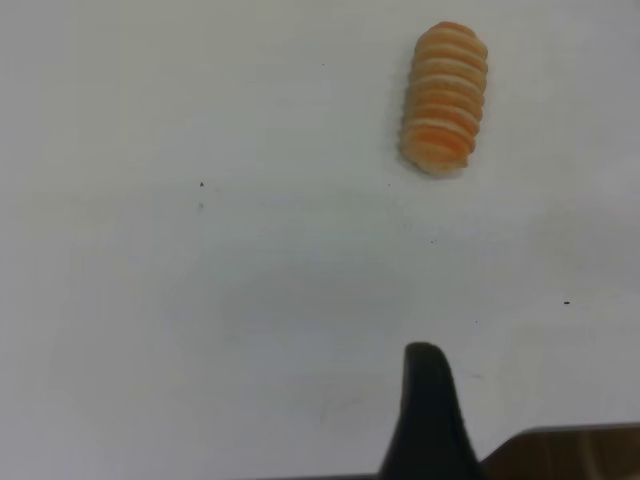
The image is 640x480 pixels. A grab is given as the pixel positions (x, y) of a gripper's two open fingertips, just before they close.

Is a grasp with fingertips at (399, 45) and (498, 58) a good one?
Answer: No

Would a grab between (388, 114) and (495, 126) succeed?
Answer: Yes

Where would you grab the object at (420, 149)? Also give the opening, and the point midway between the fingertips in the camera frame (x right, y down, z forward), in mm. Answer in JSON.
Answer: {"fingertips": [[395, 95], [493, 107]], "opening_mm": 84, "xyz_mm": [101, -126, 530]}

